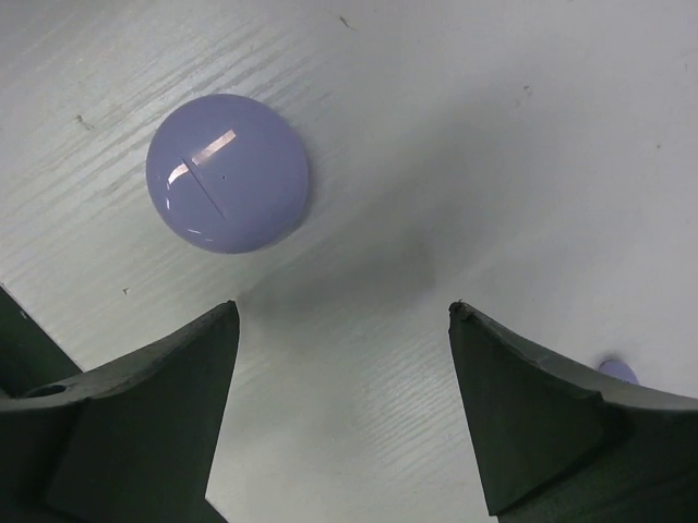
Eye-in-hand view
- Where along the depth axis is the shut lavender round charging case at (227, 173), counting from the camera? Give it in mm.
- 128 mm
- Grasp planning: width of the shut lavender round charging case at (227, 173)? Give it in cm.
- 4.9 cm
